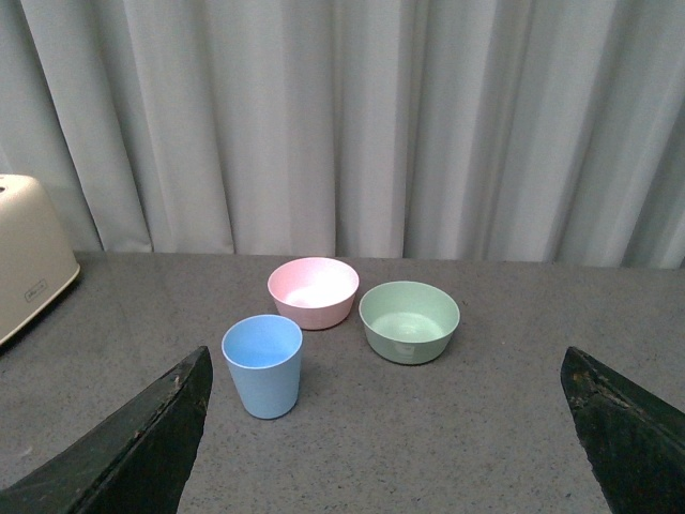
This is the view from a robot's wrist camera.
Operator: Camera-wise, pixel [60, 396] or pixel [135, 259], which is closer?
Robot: pixel [60, 396]
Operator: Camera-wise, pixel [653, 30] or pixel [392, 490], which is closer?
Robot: pixel [392, 490]
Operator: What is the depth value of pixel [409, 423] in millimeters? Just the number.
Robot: 419
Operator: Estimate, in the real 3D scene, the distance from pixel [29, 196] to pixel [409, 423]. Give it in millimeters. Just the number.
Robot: 537
